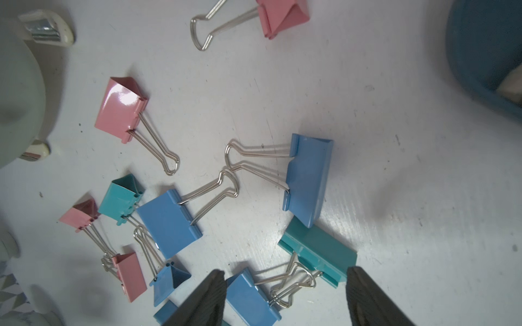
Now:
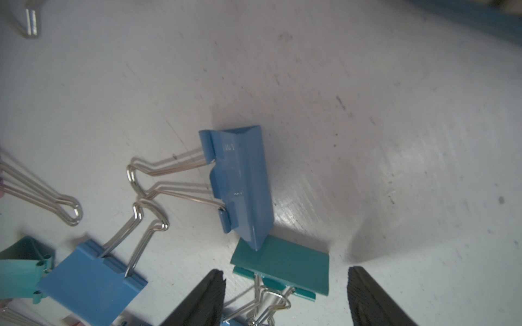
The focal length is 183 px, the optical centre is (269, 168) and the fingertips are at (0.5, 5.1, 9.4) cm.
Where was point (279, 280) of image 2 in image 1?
[312, 260]
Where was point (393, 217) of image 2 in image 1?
[419, 237]
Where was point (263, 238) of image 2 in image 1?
[313, 222]
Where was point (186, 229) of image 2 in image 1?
[250, 201]
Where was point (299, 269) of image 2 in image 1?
[333, 254]
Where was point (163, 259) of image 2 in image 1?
[222, 220]
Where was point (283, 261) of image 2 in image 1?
[321, 244]
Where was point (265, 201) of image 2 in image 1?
[321, 196]
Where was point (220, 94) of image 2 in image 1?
[311, 112]
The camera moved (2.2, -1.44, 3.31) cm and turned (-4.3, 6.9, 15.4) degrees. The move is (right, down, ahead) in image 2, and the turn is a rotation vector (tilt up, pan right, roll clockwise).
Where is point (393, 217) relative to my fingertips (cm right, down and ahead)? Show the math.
In image 1: (419, 237)
Lens distortion: small
With the camera's turn undone = (419, 237) rotated by (4.3, -6.9, -15.4) degrees = (393, 182)
Shift in y = 182 - 217 = -35 px
Pixels from centre = 182 - 168 = 14 px
Depth = (focal length × move down - pixels from centre × move ahead) / shift = (183 × (-1.44) - 14 × 3.31) / (-35) = (-263.52 - 46.34) / (-35) = -309.86 / (-35) = 8.9 cm
Right of the camera ≈ 6.0 cm
Down from the camera ≈ 2.2 cm
From the fingertips = (right, down, depth) - fingertips = (6.0, 2.2, 8.9) - (0.5, 5.1, 9.4) = (5.5, -2.9, -0.5) cm
If I closed now, would that point be between the fingertips? no
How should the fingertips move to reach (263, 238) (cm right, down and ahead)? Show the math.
In image 1: (313, 222)
Lens distortion: small
With the camera's turn undone = (313, 222) rotated by (4.3, -6.9, -15.4) degrees = (300, 196)
Shift in y = 196 - 238 = -42 px
Pixels from centre = 196 - 168 = 28 px
Depth = (focal length × move down - pixels from centre × move ahead) / shift = (183 × (-1.44) - 28 × 3.31) / (-42) = (-263.52 - 92.68) / (-42) = -356.2 / (-42) = 8.5 cm
Right of the camera ≈ -0.2 cm
Down from the camera ≈ 3.0 cm
From the fingertips = (right, down, depth) - fingertips = (-0.2, 3.0, 8.5) - (0.5, 5.1, 9.4) = (-0.7, -2.1, -0.9) cm
If I closed now, would that point be between the fingertips? no
